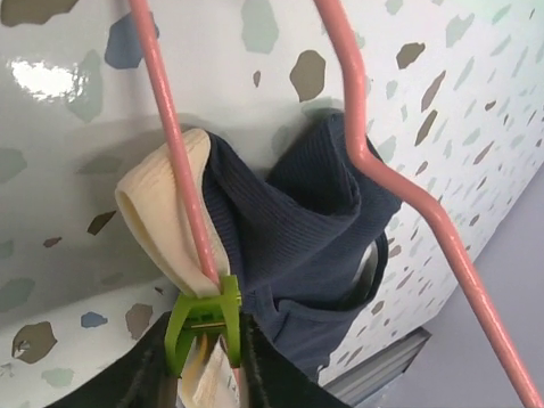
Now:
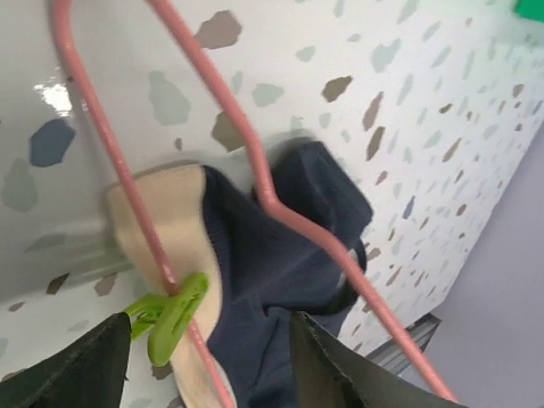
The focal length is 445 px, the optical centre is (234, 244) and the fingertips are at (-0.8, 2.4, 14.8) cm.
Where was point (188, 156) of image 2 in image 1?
[261, 96]
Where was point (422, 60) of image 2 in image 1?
[486, 45]
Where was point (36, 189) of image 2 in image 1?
[104, 96]
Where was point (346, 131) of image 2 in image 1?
[405, 107]
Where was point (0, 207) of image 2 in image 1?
[61, 109]
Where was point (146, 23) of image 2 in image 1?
out of view
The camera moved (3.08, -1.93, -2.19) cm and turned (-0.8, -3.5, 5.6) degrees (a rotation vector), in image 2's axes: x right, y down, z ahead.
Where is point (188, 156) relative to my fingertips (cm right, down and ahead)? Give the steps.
In image 1: (261, 96)
Lens distortion: small
Without the rotation = (261, 96) rotated by (0.8, 3.5, -5.6) degrees = (274, 85)
Parallax in x = 274 - 188 = 86 px
Pixels from centre = 274 - 234 = 40 px
Depth = (focal length * move right - pixels from centre * move ahead) / parallax = (445 * 3.08 - 40 * (-2.19)) / 86 = (1370.6 - (-87.6)) / 86 = 1458.2 / 86 = 17.0 cm
Right of the camera = (x - centre x) * depth / focal length = (188 - 234) * 17.0 / 445 = -1.8 cm
Down from the camera = (y - centre y) * depth / focal length = (156 - 244) * 17.0 / 445 = -3.4 cm
Offset = (right, down, depth) - fingertips = (-1.8, -3.4, 17.0) - (-0.8, 2.4, 14.8) = (-1.0, -5.8, 2.2) cm
Would closing now pinch that exact spot? no
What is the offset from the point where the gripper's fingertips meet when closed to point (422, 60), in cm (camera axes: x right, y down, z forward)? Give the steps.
In image 1: (486, 45)
Lens distortion: small
Without the rotation = (486, 45) rotated by (0.8, 3.5, -5.6) degrees = (503, 4)
Parallax in x = 503 - 422 = 81 px
Pixels from centre = 503 - 234 = 269 px
Depth = (focal length * move right - pixels from centre * move ahead) / parallax = (445 * 3.08 - 269 * (-2.19)) / 81 = (1370.6 - (-589.11)) / 81 = 1959.71 / 81 = 24.2 cm
Right of the camera = (x - centre x) * depth / focal length = (422 - 234) * 24.2 / 445 = 10.2 cm
Down from the camera = (y - centre y) * depth / focal length = (60 - 244) * 24.2 / 445 = -10.0 cm
Offset = (right, down, depth) - fingertips = (10.2, -10.0, 24.2) - (-0.8, 2.4, 14.8) = (11.0, -12.4, 9.4) cm
Would closing now pinch that exact spot? no
